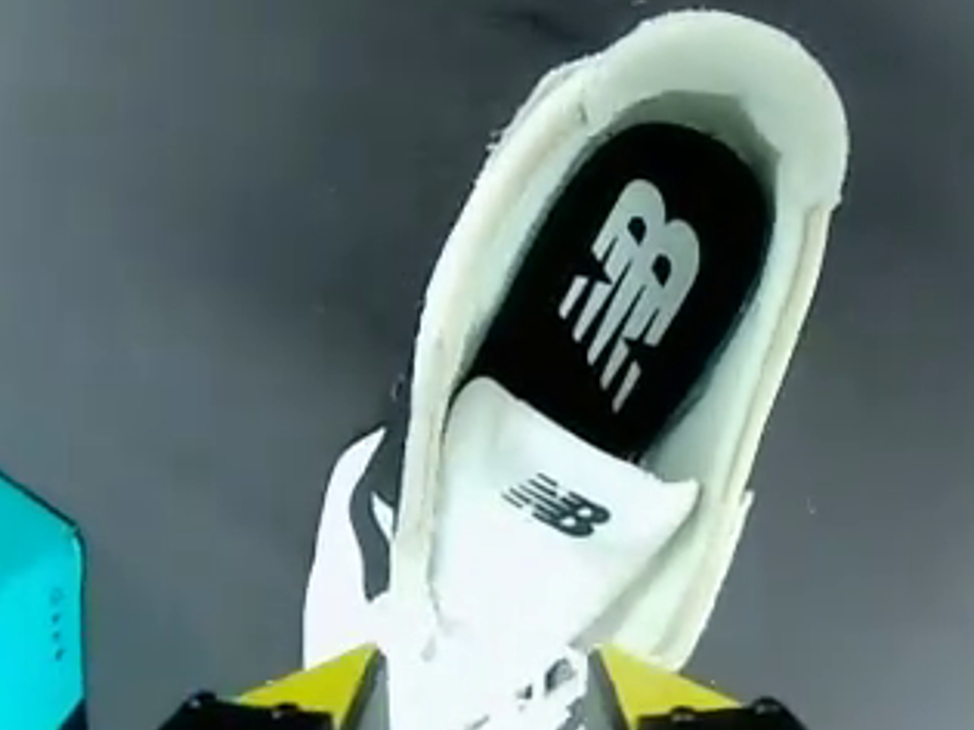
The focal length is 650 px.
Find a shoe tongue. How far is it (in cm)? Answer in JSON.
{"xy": [548, 524], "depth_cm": 14.4}
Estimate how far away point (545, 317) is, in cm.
17.3
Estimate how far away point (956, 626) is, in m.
0.23
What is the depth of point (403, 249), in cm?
21.9
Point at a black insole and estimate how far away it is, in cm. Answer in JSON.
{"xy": [632, 286], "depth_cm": 16.6}
